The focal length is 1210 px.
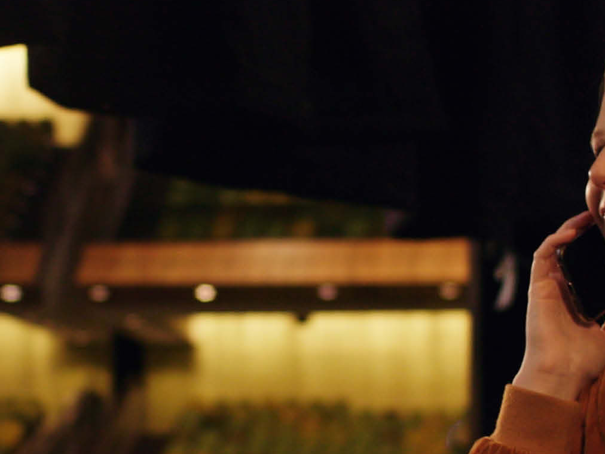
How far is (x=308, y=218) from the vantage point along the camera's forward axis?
935 cm

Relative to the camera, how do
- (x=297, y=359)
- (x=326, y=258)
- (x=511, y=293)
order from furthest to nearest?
(x=297, y=359)
(x=326, y=258)
(x=511, y=293)

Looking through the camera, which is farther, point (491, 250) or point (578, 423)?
point (491, 250)

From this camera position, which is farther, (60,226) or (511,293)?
(60,226)

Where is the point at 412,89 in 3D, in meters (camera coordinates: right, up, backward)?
(0.12, 0.15, -1.35)

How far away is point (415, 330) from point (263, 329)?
134cm

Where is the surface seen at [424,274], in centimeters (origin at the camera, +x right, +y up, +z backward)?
(85, -33, -838)

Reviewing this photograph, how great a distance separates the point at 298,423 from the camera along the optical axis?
910 cm

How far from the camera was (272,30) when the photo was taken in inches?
49.6

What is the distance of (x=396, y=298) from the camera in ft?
29.1

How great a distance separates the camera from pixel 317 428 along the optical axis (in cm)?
899

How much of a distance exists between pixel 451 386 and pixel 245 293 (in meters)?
2.29

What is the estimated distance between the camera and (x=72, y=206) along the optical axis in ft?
30.5

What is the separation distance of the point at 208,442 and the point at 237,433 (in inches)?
13.8

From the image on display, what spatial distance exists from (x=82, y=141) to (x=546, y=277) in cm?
944

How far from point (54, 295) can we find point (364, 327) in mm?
3002

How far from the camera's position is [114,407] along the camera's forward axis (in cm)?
984

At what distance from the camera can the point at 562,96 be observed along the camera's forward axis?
1561 millimetres

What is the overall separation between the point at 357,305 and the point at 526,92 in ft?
25.4

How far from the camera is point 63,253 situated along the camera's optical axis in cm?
876

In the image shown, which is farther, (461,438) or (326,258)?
(326,258)

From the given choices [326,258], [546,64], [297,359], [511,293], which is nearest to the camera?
[546,64]

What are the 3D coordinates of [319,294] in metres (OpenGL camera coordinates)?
(0.13, -0.50, -8.88)
